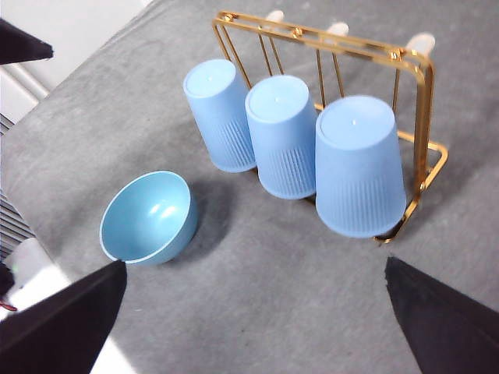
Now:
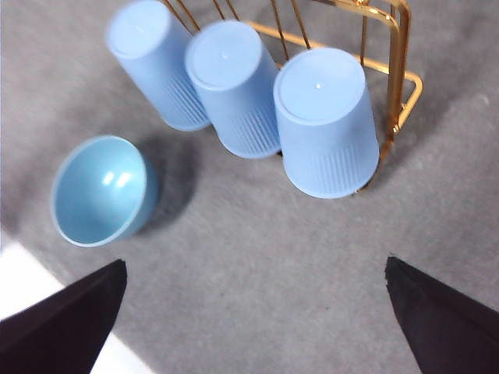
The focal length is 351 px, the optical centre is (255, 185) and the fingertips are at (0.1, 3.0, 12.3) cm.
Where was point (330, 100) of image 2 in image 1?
[363, 131]
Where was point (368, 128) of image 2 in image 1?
[395, 164]
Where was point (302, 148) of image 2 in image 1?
[335, 174]
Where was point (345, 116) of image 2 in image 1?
[375, 145]
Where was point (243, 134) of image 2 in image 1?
[283, 171]
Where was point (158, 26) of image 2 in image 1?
[226, 76]
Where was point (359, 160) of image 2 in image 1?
[387, 197]
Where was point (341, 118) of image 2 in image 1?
[373, 145]
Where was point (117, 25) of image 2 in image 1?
[193, 74]
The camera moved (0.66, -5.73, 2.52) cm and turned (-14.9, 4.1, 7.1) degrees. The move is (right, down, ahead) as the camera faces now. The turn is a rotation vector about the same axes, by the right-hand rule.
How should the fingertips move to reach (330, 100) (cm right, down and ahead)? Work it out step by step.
Match in image 1: (363, 131)
Lens distortion: small
Without the rotation = (363, 131) rotated by (14.9, -4.1, -7.1) degrees = (330, 21)
Shift in y = 21 − 100 = -79 px
Pixels from centre = 21 − 185 = -164 px
Depth = (focal length × move down − pixels from centre × move ahead) ÷ shift = (351 × (-5.73) − (-164) × 2.52) ÷ (-79) = (-2011.23 − (-413.28)) ÷ (-79) = -1597.95 ÷ (-79) = 20.2 cm
Right of the camera = (x − centre x) × depth ÷ focal length = (330 − 255) × 20.2 ÷ 351 = 4.3 cm
Down from the camera = (y − centre y) × depth ÷ focal length = (100 − 185) × 20.2 ÷ 351 = -4.9 cm
From the fingertips = (right, down, depth) − fingertips = (4.3, -4.9, 20.2) − (0.1, 3.0, 12.3) = (4.2, -7.9, 7.9) cm
Between the fingers? no
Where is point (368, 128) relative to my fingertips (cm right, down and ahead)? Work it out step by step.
Match in image 1: (395, 164)
Lens distortion: small
Without the rotation = (395, 164) rotated by (14.9, -4.1, -7.1) degrees = (364, 54)
Shift in y = 54 − 128 = -74 px
Pixels from centre = 54 − 185 = -131 px
Depth = (focal length × move down − pixels from centre × move ahead) ÷ shift = (351 × (-5.73) − (-131) × 2.52) ÷ (-74) = (-2011.23 − (-330.12)) ÷ (-74) = -1681.11 ÷ (-74) = 22.7 cm
Right of the camera = (x − centre x) × depth ÷ focal length = (368 − 255) × 22.7 ÷ 351 = 7.3 cm
Down from the camera = (y − centre y) × depth ÷ focal length = (128 − 185) × 22.7 ÷ 351 = -3.7 cm
From the fingertips = (right, down, depth) − fingertips = (7.3, -3.7, 22.7) − (0.1, 3.0, 12.3) = (7.2, -6.7, 10.4) cm
Between the fingers? no
